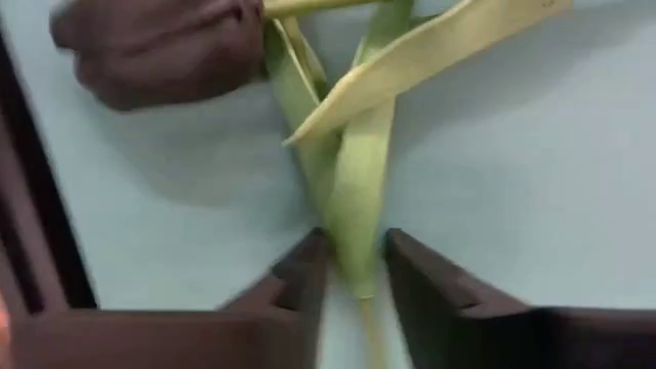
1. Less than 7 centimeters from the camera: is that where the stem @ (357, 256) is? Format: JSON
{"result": false}
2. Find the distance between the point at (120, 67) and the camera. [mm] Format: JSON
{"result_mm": 69}
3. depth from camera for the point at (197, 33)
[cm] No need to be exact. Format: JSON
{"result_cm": 7}
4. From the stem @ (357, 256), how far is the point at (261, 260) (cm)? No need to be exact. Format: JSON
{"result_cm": 3}
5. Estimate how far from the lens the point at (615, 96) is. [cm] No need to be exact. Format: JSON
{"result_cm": 9}
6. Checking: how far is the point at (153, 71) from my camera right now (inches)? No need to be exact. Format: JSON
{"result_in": 3}
